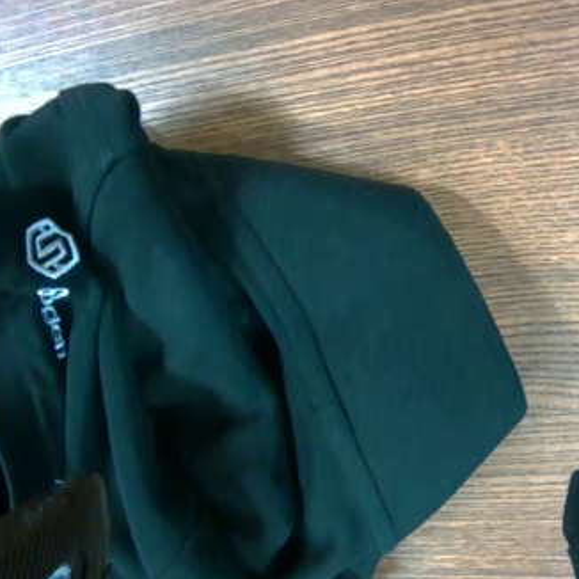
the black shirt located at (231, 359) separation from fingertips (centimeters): 10
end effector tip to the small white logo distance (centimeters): 14
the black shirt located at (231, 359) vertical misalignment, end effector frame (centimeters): down: 3
